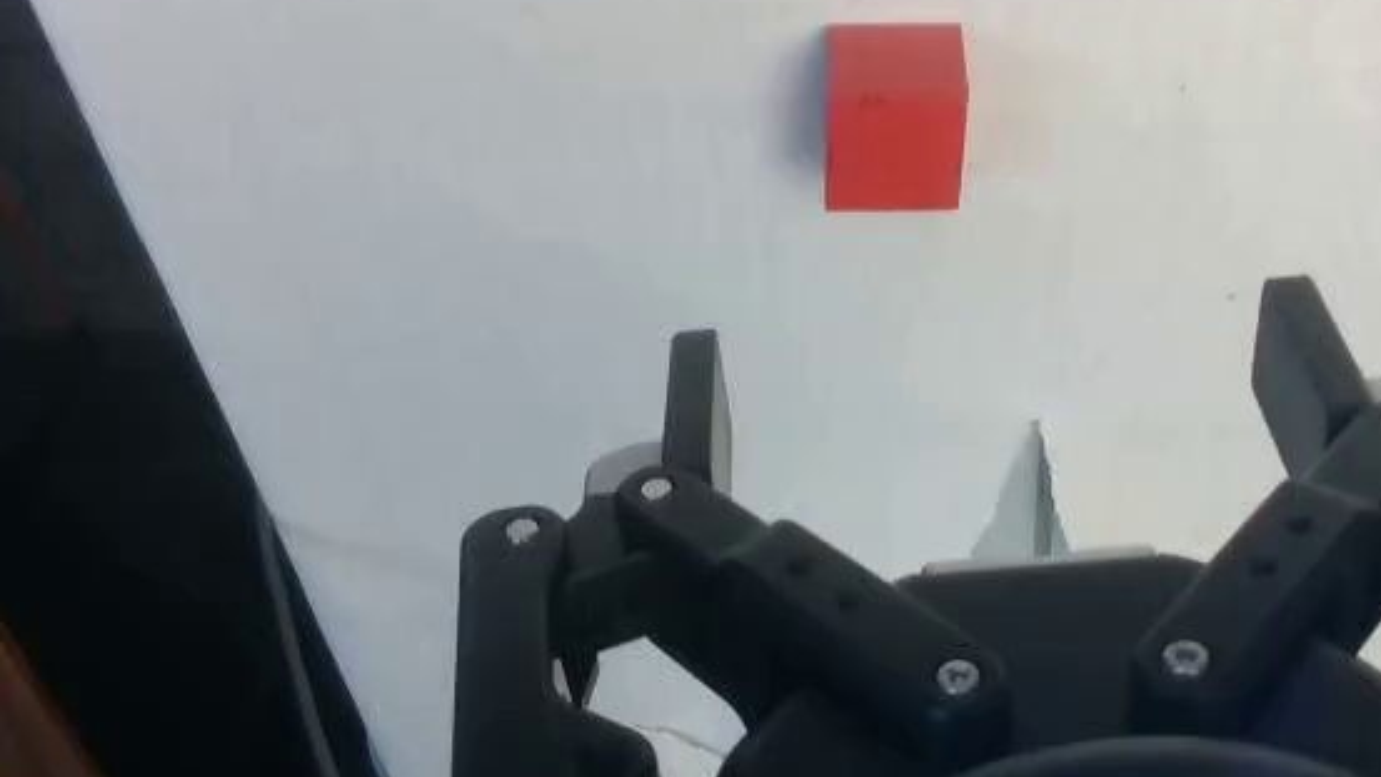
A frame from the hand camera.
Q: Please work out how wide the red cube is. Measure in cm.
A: 4.8
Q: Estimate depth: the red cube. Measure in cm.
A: 53.5
